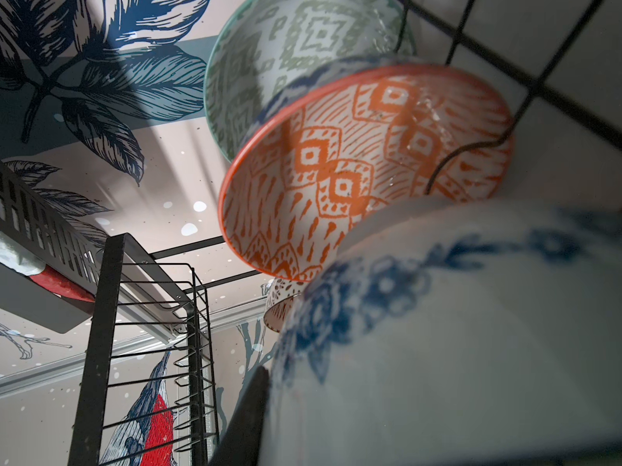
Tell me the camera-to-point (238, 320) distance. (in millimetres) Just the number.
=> 755
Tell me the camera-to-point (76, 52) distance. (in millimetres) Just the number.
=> 252
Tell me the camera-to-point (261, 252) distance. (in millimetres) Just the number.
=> 135
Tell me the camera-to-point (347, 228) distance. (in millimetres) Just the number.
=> 167
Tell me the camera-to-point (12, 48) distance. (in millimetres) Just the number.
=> 234
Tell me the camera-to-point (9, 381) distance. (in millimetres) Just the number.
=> 633
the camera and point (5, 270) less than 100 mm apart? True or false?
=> False.
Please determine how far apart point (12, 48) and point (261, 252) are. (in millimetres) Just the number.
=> 336
